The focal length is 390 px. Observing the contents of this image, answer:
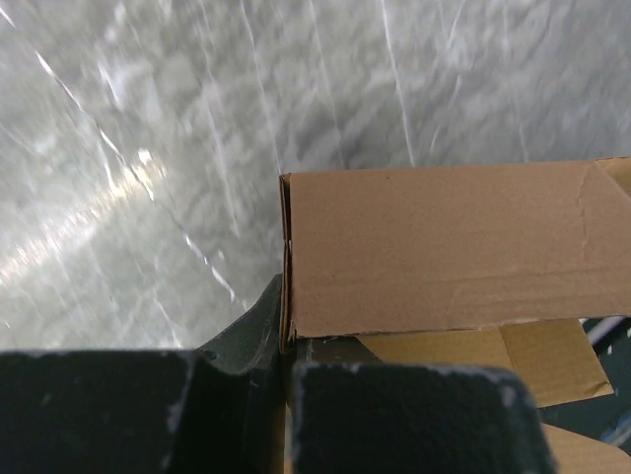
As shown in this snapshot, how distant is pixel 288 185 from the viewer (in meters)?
0.124

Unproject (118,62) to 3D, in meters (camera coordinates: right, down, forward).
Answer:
(-0.092, -0.083, 0.179)

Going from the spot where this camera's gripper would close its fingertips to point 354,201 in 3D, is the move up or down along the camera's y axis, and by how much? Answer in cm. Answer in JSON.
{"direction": "up", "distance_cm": 2.9}

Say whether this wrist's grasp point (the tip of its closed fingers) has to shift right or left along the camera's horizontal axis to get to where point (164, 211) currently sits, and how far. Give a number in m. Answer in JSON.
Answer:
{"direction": "left", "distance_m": 0.070}

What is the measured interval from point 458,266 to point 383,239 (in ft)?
0.068

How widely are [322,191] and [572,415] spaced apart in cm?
28.8

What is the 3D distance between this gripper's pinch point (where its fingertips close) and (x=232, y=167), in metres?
0.083

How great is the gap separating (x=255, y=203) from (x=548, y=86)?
0.637ft

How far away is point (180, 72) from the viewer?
18.6 cm

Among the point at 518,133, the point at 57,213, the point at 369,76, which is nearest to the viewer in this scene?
the point at 57,213

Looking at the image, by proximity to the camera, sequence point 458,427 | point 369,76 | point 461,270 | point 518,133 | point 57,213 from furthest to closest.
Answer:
1. point 518,133
2. point 369,76
3. point 57,213
4. point 461,270
5. point 458,427

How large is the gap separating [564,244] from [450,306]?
4.1 cm

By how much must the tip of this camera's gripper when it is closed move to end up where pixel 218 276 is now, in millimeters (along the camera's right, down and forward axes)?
(-45, 2, 57)

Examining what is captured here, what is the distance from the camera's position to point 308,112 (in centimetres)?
20.4

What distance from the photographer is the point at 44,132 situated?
177mm

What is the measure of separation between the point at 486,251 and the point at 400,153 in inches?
5.03

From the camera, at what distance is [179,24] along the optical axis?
18.3 cm

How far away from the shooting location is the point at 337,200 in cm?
11.5

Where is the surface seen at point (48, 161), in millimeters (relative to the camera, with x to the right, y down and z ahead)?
(-124, -36, 179)

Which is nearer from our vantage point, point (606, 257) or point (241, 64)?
point (606, 257)

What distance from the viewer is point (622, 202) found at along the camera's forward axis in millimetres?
116

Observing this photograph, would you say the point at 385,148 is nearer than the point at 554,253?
No

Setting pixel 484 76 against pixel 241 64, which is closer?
pixel 241 64

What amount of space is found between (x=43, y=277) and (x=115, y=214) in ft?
0.151

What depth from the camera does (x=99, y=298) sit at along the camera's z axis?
0.194 metres

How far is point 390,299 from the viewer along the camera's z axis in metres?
0.095

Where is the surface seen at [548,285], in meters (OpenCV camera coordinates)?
(0.060, 0.012, 0.098)
